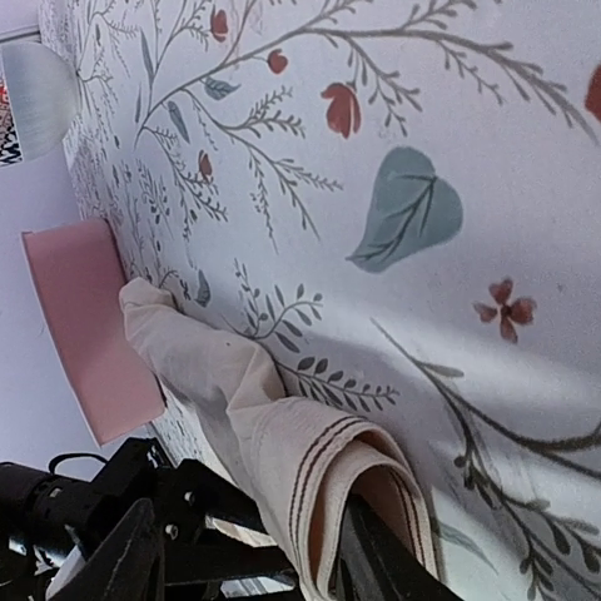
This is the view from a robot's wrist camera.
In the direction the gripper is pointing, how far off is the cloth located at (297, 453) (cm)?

1.1 cm.

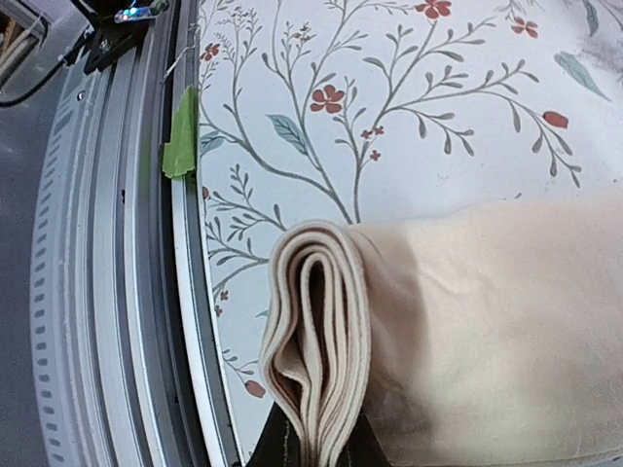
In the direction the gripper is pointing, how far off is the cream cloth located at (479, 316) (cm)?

0.6 cm.

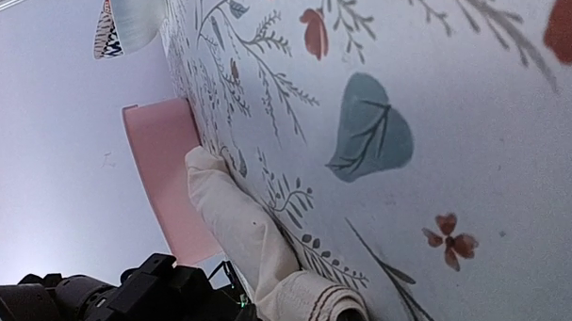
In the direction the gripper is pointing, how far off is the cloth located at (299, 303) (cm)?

0.6 cm.

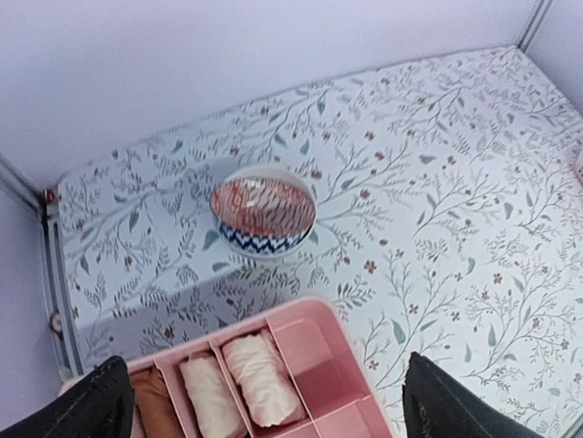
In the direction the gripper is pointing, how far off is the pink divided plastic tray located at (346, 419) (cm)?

12.1 cm.

